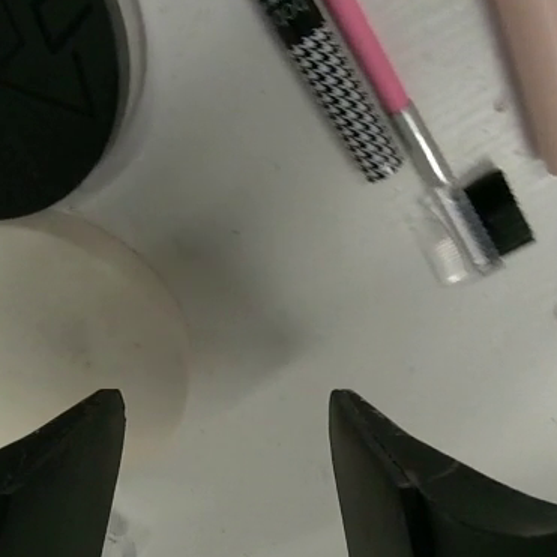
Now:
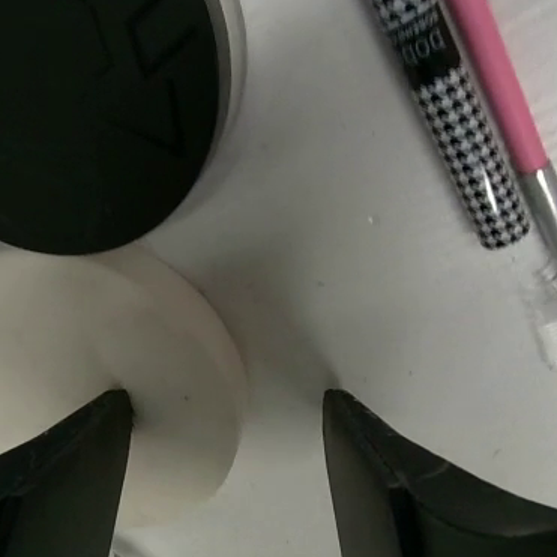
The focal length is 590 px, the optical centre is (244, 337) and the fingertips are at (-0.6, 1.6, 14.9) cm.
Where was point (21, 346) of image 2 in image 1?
out of view
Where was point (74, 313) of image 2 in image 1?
[20, 280]
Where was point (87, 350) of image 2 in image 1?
[40, 317]
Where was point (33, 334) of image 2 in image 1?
out of view
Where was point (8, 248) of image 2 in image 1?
out of view
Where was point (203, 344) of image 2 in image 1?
[141, 296]
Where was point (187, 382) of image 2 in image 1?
[131, 333]
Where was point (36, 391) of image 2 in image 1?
out of view
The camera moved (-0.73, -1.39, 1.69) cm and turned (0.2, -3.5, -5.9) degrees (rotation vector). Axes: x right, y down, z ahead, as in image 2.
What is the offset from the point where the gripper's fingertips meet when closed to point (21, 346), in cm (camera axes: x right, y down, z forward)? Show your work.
In image 1: out of view, so can't triangulate
Estimated depth ≈ 14.4 cm
Right of the camera = (x - centre x) * depth / focal length = (21 - 244) * 14.4 / 590 = -5.4 cm
Down from the camera = (y - centre y) * depth / focal length = (346 - 337) * 14.4 / 590 = 0.2 cm
Offset = (right, down, depth) - fingertips = (-5.4, 0.2, 14.4) - (-0.6, 1.6, 14.9) = (-4.8, -1.4, -0.5) cm
Is that point where the fingertips would close? maybe
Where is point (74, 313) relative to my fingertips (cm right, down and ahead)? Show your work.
In image 1: (20, 280)
Lens distortion: small
Corrected for the turn = (20, 280) rotated by (-0.2, 3.5, 5.9) degrees = (67, 263)
Parallax in y = 263 - 313 = -50 px
Pixels from centre = 263 - 337 = -74 px
Depth = (focal length * move down - pixels from centre * move ahead) / parallax = (590 * (-1.39) - (-74) * 1.69) / (-50) = (-820.1 - (-125.06)) / (-50) = -695.04 / (-50) = 13.9 cm
Right of the camera = (x - centre x) * depth / focal length = (74 - 244) * 13.9 / 590 = -4.0 cm
Down from the camera = (y - centre y) * depth / focal length = (313 - 337) * 13.9 / 590 = -0.6 cm
Offset = (right, down, depth) - fingertips = (-4.0, -0.6, 13.9) - (-0.6, 1.6, 14.9) = (-3.4, -2.2, -1.0) cm
Is that point where the fingertips would close? no
